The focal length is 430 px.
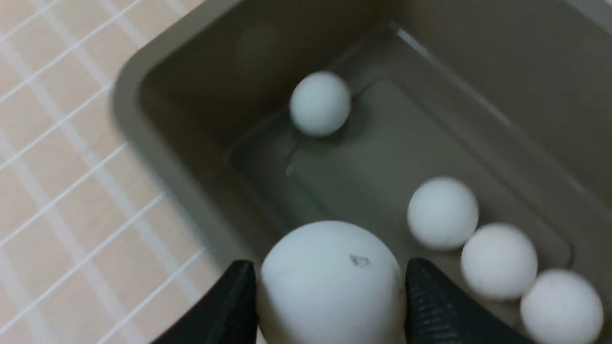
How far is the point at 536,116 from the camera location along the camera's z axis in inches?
10.91

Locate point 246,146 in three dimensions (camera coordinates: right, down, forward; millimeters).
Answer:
(-48, -23, 300)

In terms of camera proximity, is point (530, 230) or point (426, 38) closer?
point (530, 230)

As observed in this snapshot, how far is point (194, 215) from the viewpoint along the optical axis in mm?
194

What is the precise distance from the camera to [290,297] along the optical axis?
0.327ft

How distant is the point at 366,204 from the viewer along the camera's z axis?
0.285 m

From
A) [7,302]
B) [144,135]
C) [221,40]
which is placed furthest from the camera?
[7,302]

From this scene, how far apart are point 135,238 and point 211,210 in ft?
0.374

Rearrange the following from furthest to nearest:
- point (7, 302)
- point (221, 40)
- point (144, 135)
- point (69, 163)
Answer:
point (69, 163) > point (7, 302) > point (221, 40) > point (144, 135)

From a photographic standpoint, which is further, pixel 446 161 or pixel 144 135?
pixel 446 161

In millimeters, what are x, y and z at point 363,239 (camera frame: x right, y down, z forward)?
(12, 15, 110)

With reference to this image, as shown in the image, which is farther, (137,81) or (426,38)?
(426,38)

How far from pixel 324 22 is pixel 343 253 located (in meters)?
0.209

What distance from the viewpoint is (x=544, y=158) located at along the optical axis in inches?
11.43

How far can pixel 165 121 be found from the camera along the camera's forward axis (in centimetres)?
23.3

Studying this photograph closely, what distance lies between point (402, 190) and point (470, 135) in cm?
6.3

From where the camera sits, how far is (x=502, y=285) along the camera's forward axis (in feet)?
0.774

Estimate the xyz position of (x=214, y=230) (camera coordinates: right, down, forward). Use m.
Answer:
(-0.044, 0.022, 0.192)

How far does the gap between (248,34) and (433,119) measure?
141mm

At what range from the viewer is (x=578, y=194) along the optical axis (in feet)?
0.931

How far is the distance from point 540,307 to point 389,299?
171mm

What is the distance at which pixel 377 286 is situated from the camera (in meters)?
0.101

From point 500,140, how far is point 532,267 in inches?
3.84
